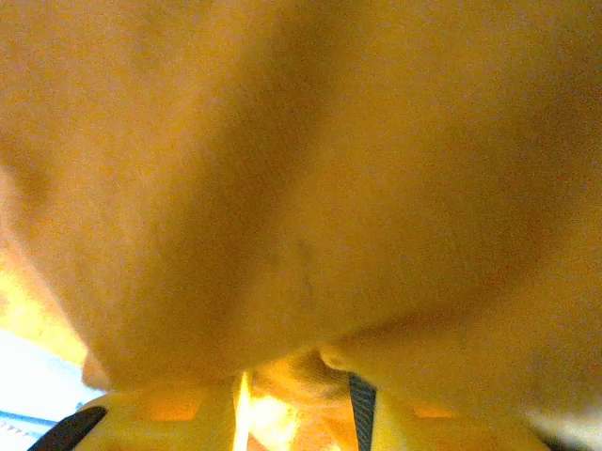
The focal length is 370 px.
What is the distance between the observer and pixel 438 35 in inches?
2.29

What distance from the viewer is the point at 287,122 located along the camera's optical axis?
0.070m

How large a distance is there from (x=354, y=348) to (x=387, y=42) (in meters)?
0.057

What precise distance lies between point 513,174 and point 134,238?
0.256 feet

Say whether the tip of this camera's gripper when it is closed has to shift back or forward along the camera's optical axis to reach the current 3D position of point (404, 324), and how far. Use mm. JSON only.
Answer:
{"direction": "back", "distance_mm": 21}

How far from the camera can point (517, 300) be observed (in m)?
0.067

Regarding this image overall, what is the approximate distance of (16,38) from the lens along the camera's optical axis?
7.4cm

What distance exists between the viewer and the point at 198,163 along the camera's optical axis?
74mm

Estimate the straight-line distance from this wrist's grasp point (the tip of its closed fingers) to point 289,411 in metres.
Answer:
0.033

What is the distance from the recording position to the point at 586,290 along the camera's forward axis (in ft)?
0.206

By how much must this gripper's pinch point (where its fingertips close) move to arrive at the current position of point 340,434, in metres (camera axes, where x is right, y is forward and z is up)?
(0.013, 0.028, -0.034)

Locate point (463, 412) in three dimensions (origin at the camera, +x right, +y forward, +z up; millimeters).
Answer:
(29, 64, -32)

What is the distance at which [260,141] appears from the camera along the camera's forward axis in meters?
0.071

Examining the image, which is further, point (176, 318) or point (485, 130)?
point (176, 318)

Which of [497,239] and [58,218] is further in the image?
[58,218]

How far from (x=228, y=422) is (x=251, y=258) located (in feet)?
0.104

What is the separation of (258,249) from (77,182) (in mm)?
47

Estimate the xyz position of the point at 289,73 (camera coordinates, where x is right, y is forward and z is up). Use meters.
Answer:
(-0.001, 0.065, 0.027)

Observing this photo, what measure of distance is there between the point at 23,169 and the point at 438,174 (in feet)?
0.306

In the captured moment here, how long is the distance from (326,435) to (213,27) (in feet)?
0.401

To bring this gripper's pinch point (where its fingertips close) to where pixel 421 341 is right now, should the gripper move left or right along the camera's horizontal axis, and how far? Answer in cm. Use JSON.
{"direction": "right", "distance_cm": 2.3}

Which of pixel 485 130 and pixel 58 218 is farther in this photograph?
pixel 58 218

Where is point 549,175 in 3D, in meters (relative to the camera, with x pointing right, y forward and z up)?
(0.043, 0.062, 0.009)

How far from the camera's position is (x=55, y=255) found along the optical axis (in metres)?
0.093

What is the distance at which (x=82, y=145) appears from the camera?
0.275 ft
